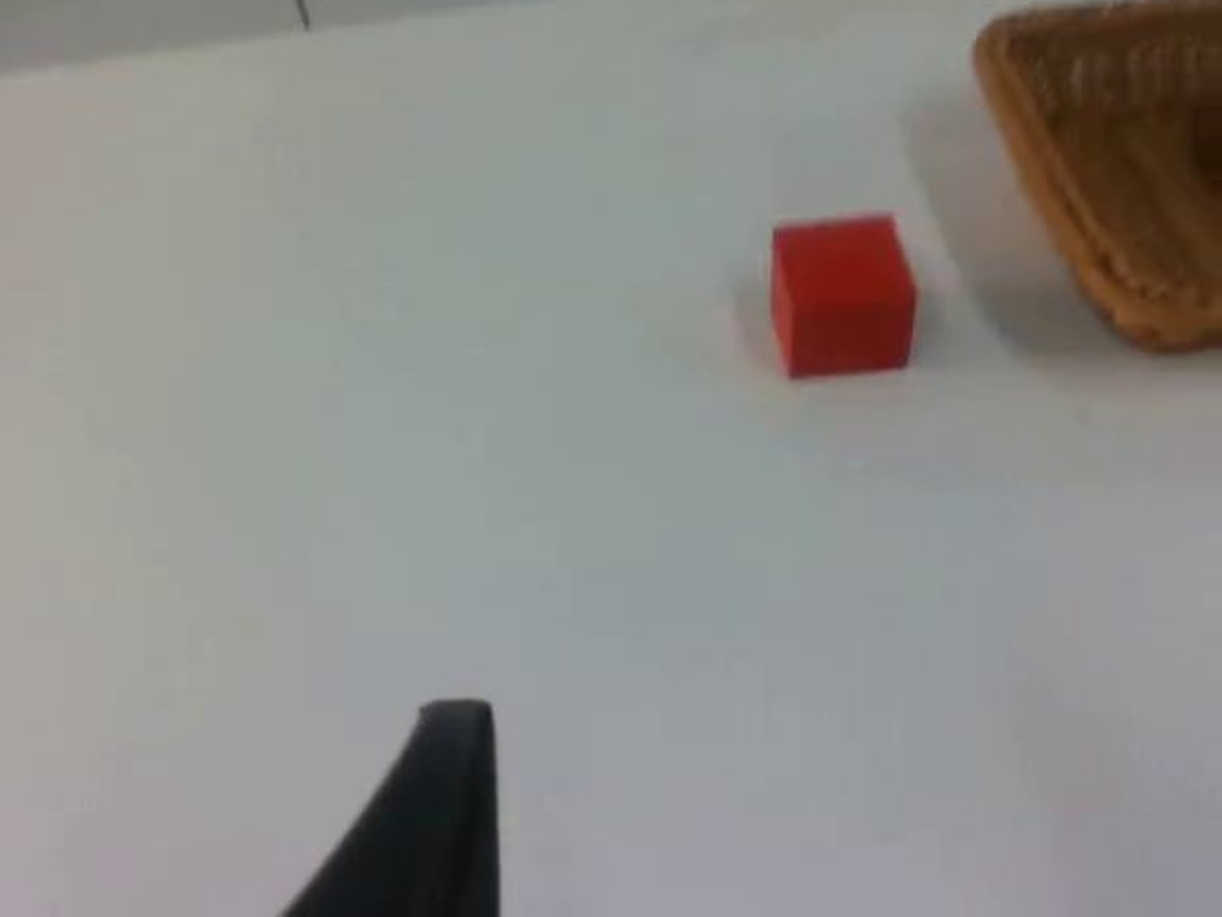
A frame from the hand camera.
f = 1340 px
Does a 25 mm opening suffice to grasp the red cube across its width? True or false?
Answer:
false
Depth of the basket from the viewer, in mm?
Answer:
640
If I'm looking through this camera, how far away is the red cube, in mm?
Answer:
533
